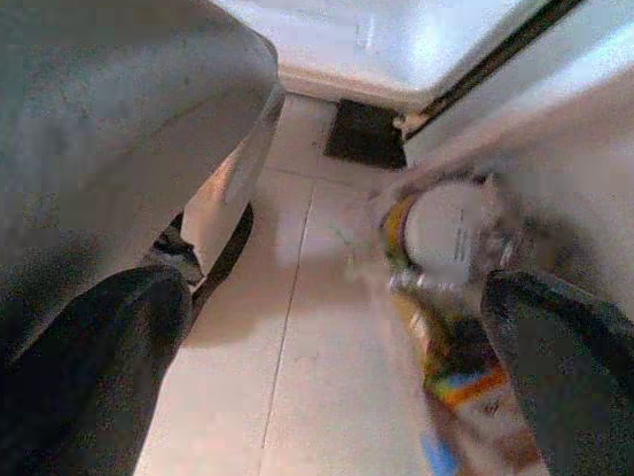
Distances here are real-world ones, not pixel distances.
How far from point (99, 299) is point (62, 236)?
1.2 centimetres

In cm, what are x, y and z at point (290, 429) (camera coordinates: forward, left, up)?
(56.3, 3.2, -23.3)

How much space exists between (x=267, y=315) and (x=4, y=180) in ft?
1.732

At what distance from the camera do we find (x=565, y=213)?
0.314 m

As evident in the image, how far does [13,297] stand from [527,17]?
35.6cm

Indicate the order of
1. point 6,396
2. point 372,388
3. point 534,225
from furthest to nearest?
point 372,388
point 534,225
point 6,396

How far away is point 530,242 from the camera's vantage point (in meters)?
0.337

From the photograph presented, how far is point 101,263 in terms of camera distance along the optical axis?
0.090 meters

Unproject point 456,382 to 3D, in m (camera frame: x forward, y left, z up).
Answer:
(0.345, -0.104, -0.108)

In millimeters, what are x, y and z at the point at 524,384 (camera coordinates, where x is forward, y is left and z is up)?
(89, -40, -28)

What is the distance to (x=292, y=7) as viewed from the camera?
47.5 cm

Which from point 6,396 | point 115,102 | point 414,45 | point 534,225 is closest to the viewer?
point 6,396

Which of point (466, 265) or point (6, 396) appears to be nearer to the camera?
point (6, 396)

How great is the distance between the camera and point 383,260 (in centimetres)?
36.5

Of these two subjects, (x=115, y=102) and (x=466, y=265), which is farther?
(x=466, y=265)

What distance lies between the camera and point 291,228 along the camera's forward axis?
0.595 m

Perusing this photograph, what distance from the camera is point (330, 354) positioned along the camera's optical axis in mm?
580

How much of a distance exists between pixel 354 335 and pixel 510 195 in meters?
0.290

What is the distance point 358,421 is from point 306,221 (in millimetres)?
256

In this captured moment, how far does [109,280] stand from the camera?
0.265ft

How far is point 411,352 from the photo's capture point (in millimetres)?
352

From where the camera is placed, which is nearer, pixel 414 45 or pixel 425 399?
pixel 425 399

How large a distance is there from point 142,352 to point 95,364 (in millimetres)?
16
